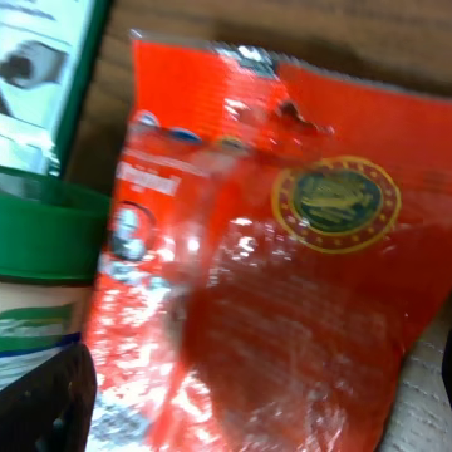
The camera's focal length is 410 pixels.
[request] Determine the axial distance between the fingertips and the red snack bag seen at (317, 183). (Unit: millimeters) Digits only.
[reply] 22
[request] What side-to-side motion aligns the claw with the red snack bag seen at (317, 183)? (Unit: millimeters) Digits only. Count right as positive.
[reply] 14
